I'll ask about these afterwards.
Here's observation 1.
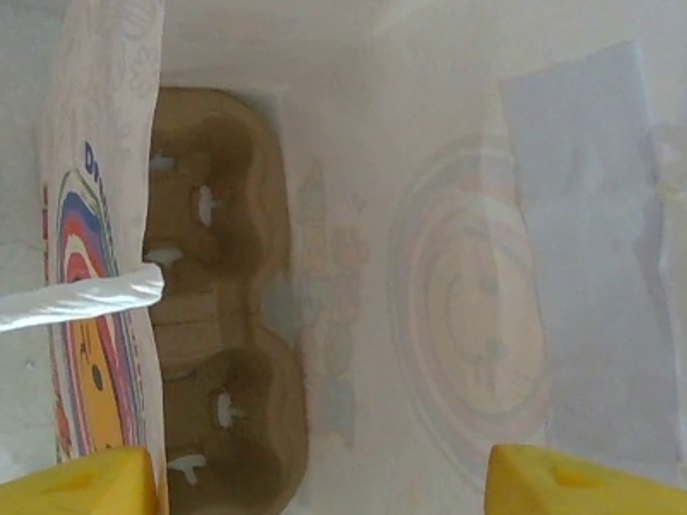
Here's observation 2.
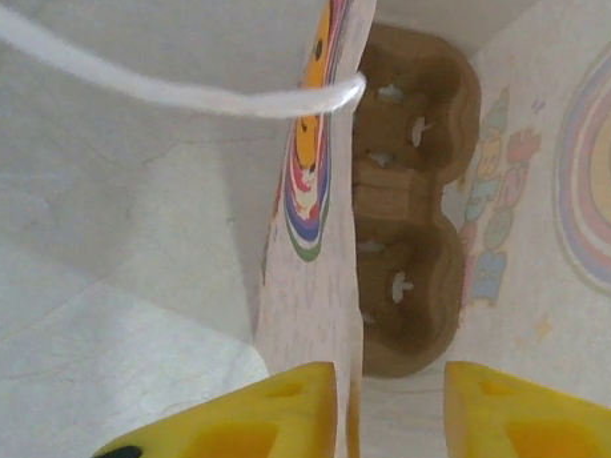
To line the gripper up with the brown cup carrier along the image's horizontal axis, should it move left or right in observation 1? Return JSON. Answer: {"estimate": "left"}
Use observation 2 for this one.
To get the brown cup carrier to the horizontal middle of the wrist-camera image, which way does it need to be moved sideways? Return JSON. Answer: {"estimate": "left"}
